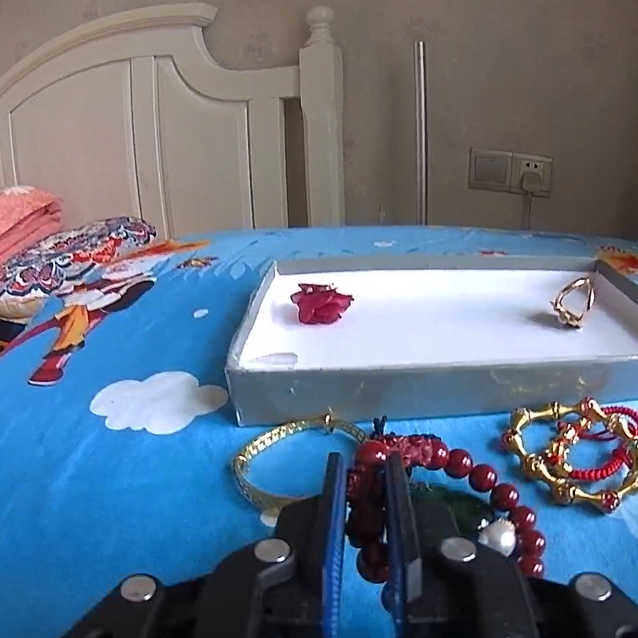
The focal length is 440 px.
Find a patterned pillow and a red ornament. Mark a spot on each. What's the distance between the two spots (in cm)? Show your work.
Patterned pillow: pixel (50, 269), depth ≈ 58.9 cm
Red ornament: pixel (322, 304), depth ≈ 29.7 cm
Gap in the image plane ≈ 51.8 cm
Depth gap = 58.9 - 29.7 = 29.2 cm
Straight-line distance = √(gap in the image plane² + depth gap²) = √(51.8² + 29.2²) = 59.5 cm
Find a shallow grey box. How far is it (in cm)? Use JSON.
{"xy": [267, 396], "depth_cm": 20.6}
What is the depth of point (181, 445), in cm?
20.2
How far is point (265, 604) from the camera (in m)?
0.063
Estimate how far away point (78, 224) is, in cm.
100.5
